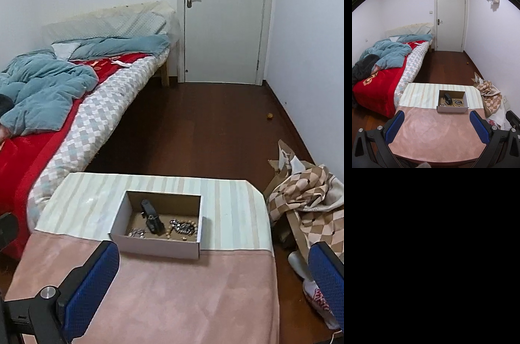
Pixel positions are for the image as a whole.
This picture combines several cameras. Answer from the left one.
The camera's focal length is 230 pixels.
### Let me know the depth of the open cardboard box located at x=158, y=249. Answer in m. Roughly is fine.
0.44 m.

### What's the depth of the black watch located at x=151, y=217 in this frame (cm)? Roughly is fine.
48 cm.

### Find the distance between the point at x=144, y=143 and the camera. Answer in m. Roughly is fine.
1.56 m.

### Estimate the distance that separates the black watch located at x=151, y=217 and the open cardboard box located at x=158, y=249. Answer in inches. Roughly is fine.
3 in.

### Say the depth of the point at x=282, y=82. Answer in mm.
1707 mm.

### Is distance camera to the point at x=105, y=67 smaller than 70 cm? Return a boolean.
False

